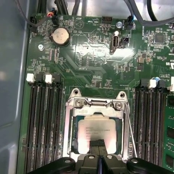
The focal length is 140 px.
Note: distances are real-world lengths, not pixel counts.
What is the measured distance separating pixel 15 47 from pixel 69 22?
7.2 cm

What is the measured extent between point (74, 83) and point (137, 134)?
0.314 feet

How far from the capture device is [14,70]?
0.156 metres

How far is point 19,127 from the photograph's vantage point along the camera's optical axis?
170 mm

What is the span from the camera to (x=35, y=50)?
0.177m

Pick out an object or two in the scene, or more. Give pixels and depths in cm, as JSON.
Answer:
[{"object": "cpu cover", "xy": [99, 109], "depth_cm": 16.5}, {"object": "green motherboard", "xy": [90, 54], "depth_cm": 17.7}]

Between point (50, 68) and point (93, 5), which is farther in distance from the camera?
point (93, 5)

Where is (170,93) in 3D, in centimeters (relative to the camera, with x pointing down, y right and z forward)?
(0.7, 9.3, 15.8)

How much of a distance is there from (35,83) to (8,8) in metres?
0.078

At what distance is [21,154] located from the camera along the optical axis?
0.544ft

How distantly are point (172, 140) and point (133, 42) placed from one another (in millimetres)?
120

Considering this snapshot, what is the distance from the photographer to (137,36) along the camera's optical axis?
0.179 metres

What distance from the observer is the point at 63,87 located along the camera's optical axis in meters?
0.173

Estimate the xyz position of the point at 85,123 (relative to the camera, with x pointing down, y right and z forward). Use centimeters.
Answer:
(4.1, -0.2, 16.2)

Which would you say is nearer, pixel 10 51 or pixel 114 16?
pixel 10 51

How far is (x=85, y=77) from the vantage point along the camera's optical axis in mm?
174

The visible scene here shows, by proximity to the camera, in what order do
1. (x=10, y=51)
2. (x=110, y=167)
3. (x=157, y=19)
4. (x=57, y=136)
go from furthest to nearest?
(x=157, y=19)
(x=57, y=136)
(x=10, y=51)
(x=110, y=167)

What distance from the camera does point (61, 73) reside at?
0.574 ft
